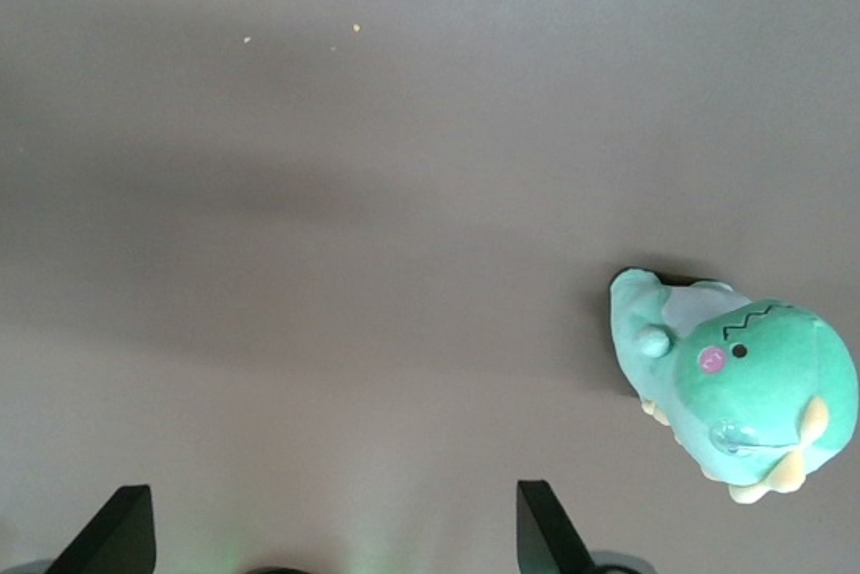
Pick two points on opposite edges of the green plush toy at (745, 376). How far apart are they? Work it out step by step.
Actual size ~ 18.0 cm
Endpoints: (648, 271), (824, 462)
Size in pixels = sqrt((824 - 648)**2 + (462 - 271)**2) = 260 px
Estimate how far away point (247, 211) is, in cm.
50.7
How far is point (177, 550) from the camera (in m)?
0.67
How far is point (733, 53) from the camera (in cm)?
44.3
